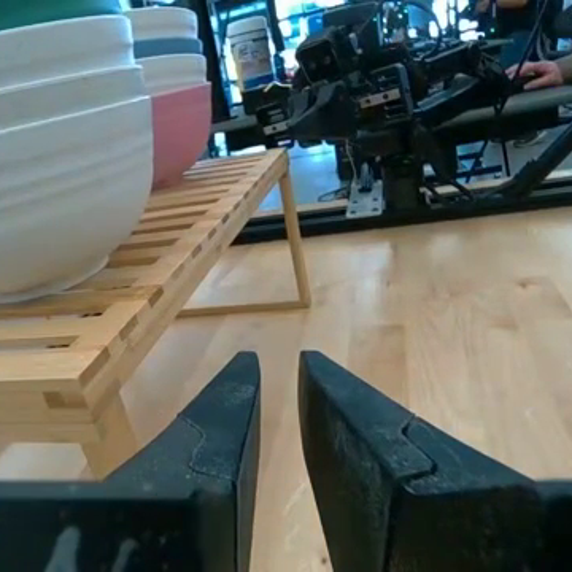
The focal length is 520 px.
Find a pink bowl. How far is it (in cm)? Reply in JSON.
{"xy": [181, 105], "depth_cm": 40.2}
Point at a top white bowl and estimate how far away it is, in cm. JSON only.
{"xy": [167, 26], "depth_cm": 38.4}
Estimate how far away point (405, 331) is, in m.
0.458
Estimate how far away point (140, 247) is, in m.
0.281
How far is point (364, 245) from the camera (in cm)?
67.3
